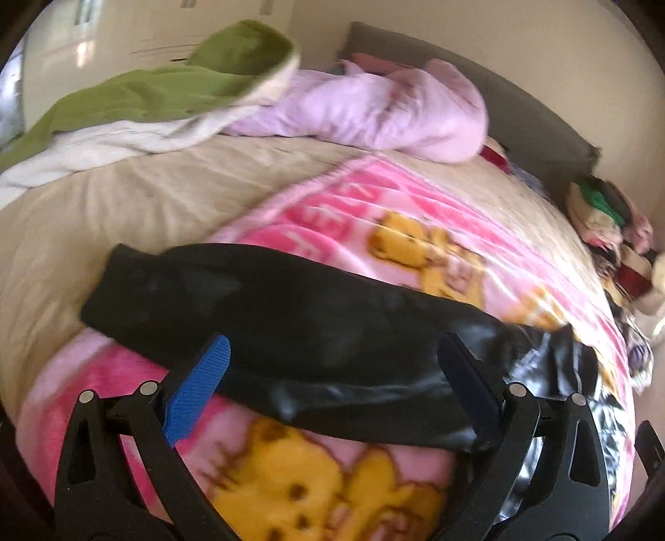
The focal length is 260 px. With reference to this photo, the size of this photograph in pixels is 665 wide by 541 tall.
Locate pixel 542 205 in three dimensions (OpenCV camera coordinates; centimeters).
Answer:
(113.5, -32.2, 101.2)

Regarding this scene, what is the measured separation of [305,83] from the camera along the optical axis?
0.551 meters

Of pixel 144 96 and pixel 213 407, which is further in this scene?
pixel 144 96

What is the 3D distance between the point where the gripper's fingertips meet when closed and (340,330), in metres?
0.082

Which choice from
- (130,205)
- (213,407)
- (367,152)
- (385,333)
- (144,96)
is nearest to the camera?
(213,407)

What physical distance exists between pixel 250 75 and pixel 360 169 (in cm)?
33.1

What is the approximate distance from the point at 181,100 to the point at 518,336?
2.252 ft

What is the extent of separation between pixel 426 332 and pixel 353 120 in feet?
1.829

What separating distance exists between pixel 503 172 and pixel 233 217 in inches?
56.75

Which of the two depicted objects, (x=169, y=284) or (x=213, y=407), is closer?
(x=213, y=407)

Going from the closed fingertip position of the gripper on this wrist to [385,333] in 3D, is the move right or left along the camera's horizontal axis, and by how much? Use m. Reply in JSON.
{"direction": "right", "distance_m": 0.047}

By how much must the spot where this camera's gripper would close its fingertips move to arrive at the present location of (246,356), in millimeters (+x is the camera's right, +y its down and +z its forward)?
(-64, 33, 45)

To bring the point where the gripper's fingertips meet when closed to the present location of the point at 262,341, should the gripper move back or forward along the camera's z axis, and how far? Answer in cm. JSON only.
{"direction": "forward", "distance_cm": 5.5}

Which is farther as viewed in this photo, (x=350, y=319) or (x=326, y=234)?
(x=326, y=234)

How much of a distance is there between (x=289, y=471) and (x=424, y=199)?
0.470 metres

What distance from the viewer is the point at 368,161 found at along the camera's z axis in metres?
0.550

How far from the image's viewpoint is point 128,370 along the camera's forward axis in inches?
5.92

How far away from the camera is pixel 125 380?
0.143 m

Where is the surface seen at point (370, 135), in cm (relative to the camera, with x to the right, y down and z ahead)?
(10.2, -33.9, 60.9)

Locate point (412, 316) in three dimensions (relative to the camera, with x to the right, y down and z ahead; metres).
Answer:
(0.080, 0.050, 0.242)

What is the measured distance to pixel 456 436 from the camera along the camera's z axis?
0.527 feet

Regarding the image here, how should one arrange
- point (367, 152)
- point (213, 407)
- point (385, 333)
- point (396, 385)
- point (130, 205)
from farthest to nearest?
point (367, 152) → point (130, 205) → point (385, 333) → point (396, 385) → point (213, 407)

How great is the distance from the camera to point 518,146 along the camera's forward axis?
1.282 meters

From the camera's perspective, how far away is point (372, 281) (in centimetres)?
26.0

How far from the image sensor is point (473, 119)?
688 millimetres

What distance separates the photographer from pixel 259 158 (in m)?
0.480

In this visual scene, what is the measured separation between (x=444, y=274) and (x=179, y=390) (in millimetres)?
340
